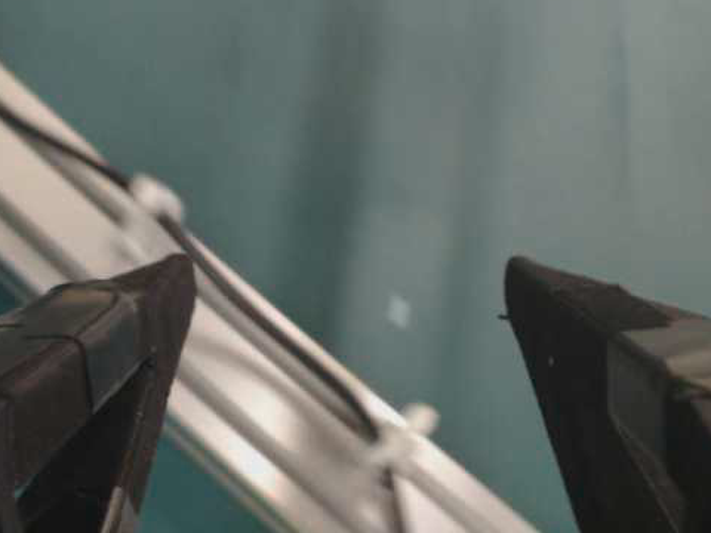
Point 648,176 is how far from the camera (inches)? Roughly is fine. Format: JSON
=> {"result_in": 19}
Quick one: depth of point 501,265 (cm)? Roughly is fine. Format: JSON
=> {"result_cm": 44}
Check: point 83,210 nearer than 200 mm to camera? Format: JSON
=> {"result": false}
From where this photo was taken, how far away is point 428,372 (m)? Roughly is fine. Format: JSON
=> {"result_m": 0.41}
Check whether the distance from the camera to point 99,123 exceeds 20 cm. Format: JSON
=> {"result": true}
